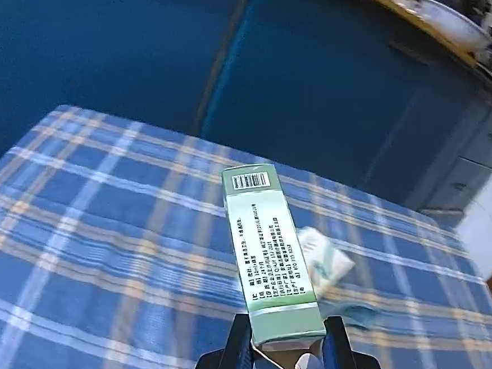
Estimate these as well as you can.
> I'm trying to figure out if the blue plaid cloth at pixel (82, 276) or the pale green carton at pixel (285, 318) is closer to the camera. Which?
pale green carton
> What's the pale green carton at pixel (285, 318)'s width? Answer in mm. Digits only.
24
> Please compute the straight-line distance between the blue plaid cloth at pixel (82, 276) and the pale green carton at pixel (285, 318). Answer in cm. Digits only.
16.2
